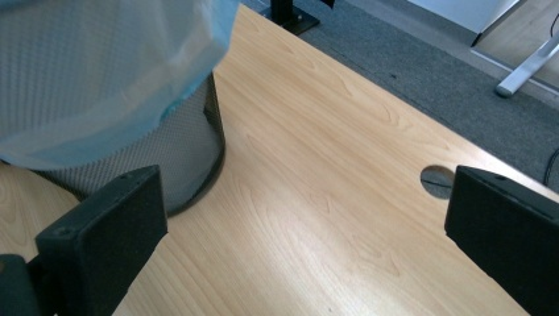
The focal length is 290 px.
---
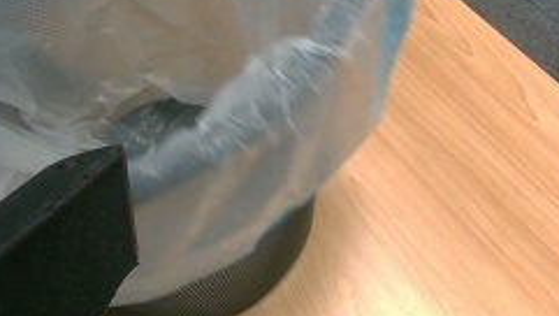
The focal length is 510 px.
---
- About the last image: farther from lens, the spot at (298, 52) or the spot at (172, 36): The spot at (172, 36).
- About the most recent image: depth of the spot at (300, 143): 14.5 cm.
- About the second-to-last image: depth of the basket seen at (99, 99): 16.9 cm.
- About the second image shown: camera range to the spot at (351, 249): 38.6 cm.
